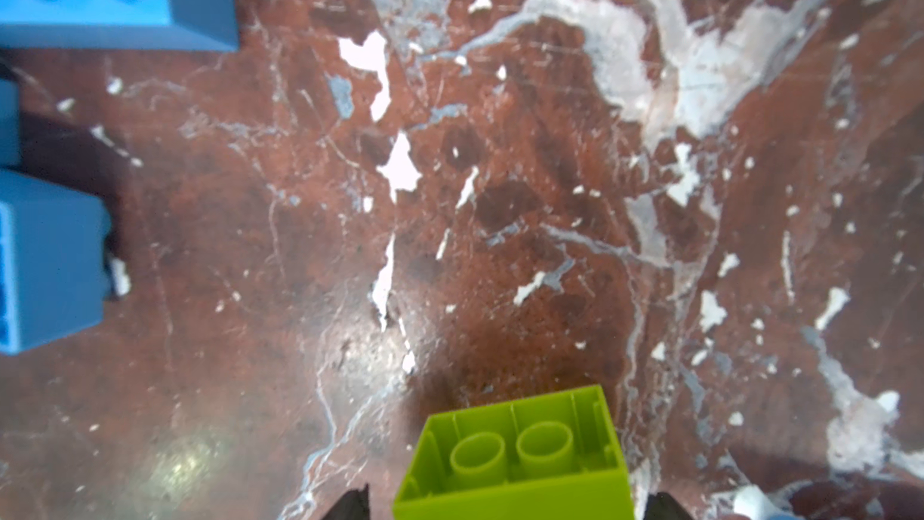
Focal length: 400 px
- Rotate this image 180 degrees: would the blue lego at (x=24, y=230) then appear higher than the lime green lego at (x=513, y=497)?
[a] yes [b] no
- b
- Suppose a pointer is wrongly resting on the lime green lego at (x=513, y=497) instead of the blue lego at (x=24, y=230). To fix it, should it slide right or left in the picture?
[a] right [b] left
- b
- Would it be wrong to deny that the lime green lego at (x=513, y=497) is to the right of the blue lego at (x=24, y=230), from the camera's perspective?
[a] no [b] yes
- b
